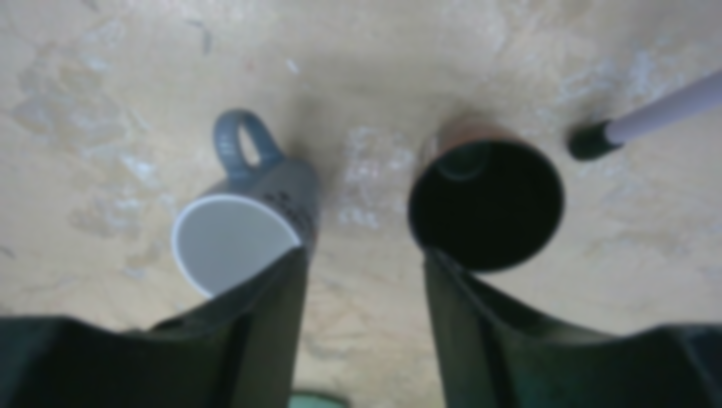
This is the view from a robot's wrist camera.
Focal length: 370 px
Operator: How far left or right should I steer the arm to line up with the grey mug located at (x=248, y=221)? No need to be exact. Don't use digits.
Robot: left fifty-five millimetres
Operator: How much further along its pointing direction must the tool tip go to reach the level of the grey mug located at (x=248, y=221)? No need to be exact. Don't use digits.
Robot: thirty-three millimetres
